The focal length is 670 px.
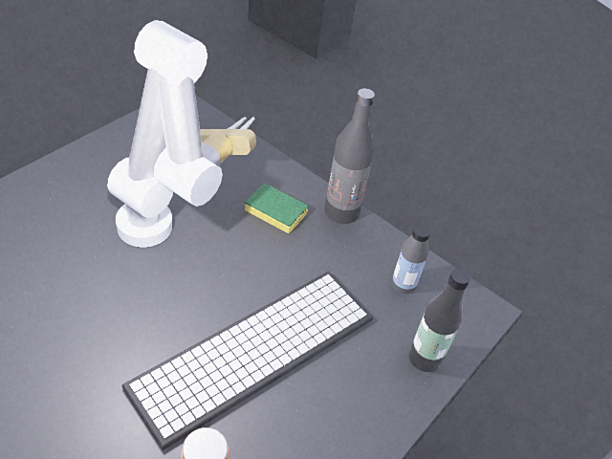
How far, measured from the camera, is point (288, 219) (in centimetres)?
134.8

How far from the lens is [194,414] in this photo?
105.1 centimetres

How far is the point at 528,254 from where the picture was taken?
8.189ft

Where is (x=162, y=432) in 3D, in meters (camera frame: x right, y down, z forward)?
(-0.221, 0.311, 1.025)

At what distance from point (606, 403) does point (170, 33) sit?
176.0 centimetres

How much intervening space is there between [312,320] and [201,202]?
289mm

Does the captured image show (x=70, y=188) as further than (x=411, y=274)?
Yes

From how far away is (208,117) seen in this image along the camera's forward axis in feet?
5.202

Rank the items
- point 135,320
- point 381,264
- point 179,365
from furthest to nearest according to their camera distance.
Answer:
point 381,264
point 135,320
point 179,365

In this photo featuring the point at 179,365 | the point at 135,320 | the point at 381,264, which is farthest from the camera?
the point at 381,264

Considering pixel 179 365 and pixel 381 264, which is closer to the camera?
pixel 179 365

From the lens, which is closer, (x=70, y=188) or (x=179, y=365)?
(x=179, y=365)

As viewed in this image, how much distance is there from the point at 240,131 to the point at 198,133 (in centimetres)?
15.9

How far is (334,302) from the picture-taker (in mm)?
1229

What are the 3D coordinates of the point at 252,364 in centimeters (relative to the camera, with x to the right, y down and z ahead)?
(-8.9, 22.7, 112.2)

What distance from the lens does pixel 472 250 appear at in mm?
2483

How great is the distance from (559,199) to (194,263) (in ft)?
6.306

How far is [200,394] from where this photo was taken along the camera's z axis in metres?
1.075

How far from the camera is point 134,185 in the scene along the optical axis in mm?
1202

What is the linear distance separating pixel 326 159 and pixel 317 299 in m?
1.573

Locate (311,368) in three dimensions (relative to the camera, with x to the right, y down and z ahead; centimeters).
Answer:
(0.9, 23.9, 114.9)

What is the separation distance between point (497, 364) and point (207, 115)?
123.9 centimetres

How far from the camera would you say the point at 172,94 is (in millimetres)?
1112
